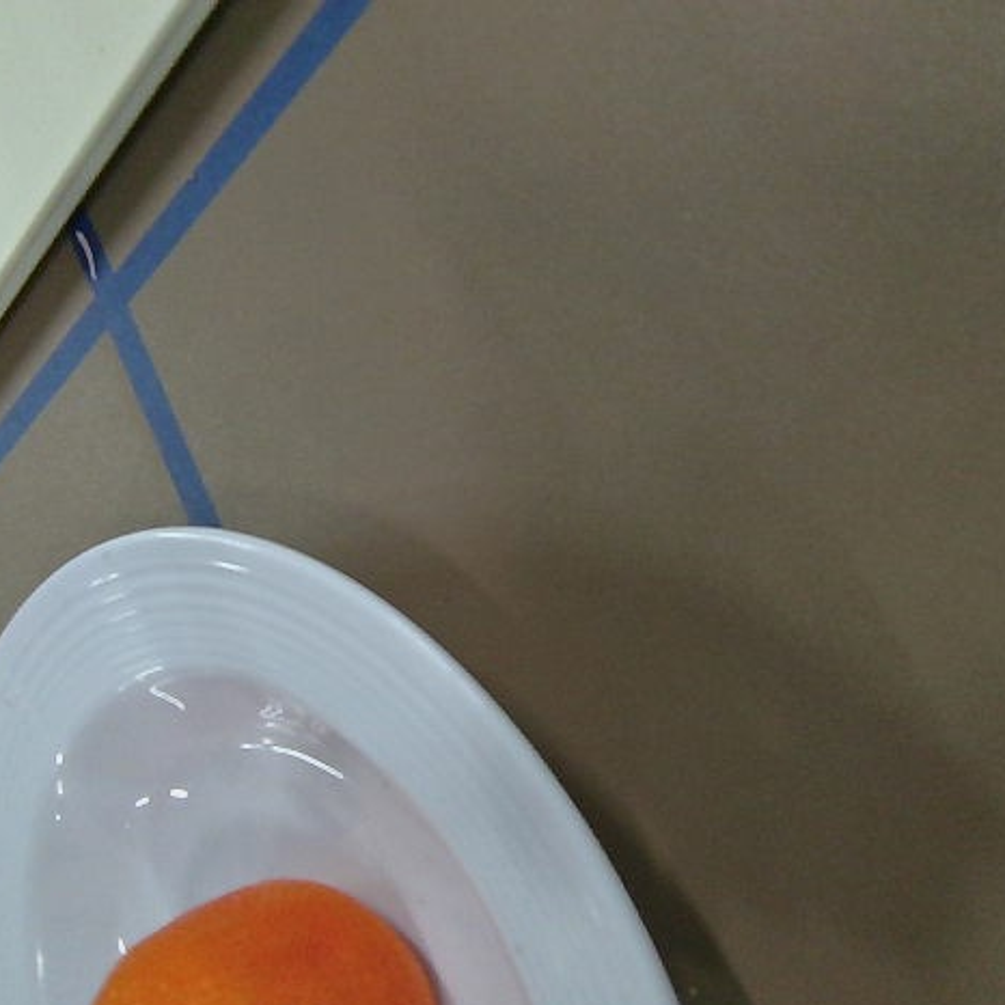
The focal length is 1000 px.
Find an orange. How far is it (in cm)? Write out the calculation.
Position in the image: (257, 960)
Edge pixels: (124, 957), (421, 957)
Apparent span = 421 - 124 = 297 px
Actual span ~ 5.6 cm
Distance = focal length * actual span / apparent span = 1000 * 5.6 / 297 = 18.9 cm
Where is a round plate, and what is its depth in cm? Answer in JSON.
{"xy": [18, 755], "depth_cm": 24.7}
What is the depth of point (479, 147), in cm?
19.1
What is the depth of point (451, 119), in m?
0.19
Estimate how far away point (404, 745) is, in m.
0.17
